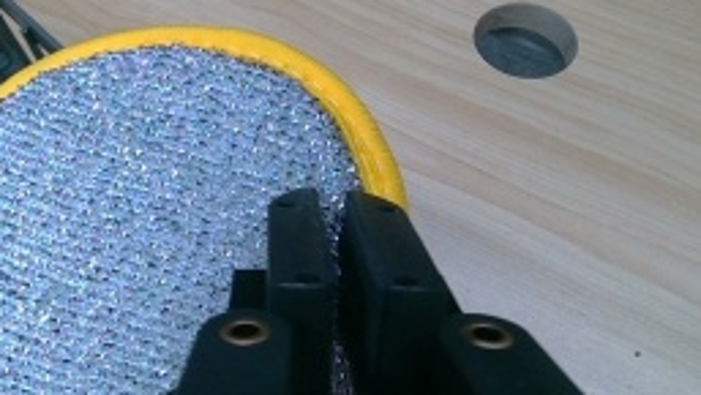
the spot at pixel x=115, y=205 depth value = 12.6 centimeters.
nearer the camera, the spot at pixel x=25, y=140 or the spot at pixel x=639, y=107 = The spot at pixel x=25, y=140.
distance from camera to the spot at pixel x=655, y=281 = 24.8 centimeters.
